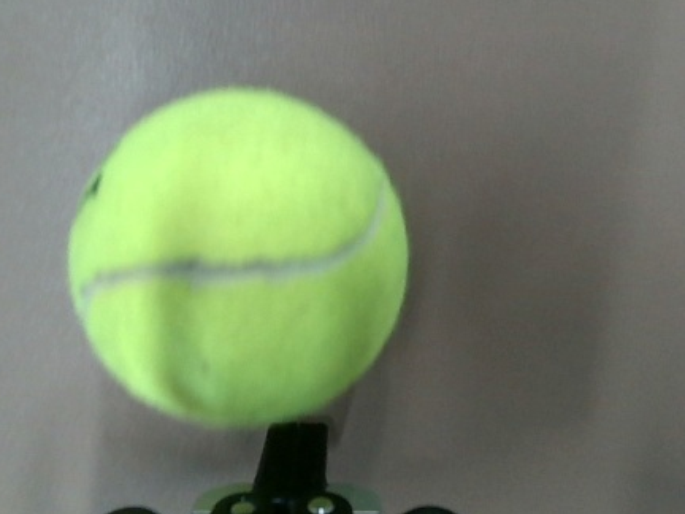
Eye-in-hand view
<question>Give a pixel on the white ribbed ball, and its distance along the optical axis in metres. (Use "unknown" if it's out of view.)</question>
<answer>unknown</answer>
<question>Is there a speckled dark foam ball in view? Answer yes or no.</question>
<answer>No</answer>
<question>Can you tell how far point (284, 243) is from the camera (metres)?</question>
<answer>0.099 meters</answer>
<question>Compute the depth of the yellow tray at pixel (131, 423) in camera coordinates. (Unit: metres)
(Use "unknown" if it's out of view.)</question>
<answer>unknown</answer>
